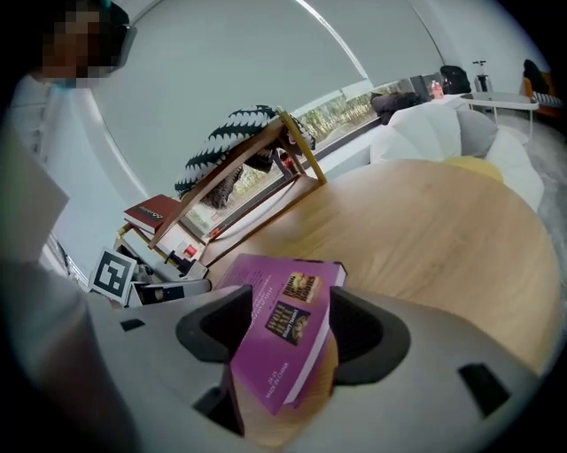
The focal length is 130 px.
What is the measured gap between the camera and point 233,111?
599 mm

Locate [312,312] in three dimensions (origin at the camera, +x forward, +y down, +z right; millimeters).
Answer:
(114, 87, 24)

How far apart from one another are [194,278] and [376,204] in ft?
1.688

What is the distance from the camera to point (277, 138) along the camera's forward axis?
53.5 cm

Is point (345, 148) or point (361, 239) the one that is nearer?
point (361, 239)

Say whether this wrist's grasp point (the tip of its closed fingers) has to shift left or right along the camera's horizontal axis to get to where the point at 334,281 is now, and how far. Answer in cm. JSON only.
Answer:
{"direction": "right", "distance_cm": 5.5}

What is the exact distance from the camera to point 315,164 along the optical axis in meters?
0.381

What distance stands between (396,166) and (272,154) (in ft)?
1.693

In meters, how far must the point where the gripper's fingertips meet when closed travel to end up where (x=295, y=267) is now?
0.068

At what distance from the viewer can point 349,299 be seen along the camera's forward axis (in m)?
0.065

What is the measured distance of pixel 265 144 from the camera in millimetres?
484

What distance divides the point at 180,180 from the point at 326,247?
397mm

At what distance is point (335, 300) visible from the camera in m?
0.076

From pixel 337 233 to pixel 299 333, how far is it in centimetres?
15.8

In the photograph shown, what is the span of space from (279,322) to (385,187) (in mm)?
284

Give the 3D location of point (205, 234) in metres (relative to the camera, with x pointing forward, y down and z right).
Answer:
(1.027, 0.096, -0.692)

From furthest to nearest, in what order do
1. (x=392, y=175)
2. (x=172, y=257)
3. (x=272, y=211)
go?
(x=272, y=211) → (x=172, y=257) → (x=392, y=175)

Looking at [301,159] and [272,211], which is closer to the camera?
[272,211]

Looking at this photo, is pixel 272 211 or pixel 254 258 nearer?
pixel 254 258

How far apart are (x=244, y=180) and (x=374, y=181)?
0.981 m

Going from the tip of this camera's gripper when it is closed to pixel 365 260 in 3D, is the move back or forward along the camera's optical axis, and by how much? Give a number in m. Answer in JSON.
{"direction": "forward", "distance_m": 0.043}

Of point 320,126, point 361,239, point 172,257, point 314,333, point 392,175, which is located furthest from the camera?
point 320,126

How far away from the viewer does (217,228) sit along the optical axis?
1.014m

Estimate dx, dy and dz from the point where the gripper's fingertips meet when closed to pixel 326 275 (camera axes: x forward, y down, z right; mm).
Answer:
(31, 4, 49)

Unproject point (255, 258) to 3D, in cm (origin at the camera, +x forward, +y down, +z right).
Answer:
(24.9, 6.8, -6.2)

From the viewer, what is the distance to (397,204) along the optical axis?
176mm

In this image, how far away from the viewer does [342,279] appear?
137 mm
